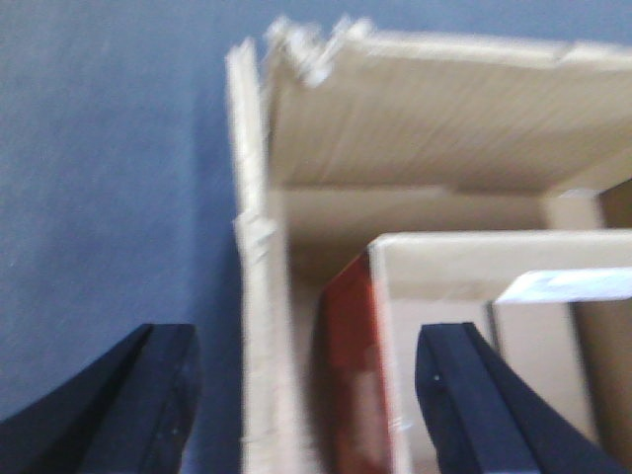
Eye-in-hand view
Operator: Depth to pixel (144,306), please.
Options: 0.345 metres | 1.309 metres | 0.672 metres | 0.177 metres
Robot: 0.345 metres
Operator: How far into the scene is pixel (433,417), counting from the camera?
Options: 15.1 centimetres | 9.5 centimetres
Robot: 9.5 centimetres
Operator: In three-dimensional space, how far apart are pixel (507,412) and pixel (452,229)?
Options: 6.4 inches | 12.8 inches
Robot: 12.8 inches
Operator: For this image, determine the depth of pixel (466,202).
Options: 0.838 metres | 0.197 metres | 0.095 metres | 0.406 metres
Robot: 0.406 metres
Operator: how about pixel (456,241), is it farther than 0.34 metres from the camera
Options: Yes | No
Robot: No
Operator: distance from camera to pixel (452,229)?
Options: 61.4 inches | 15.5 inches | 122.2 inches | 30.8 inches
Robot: 15.5 inches
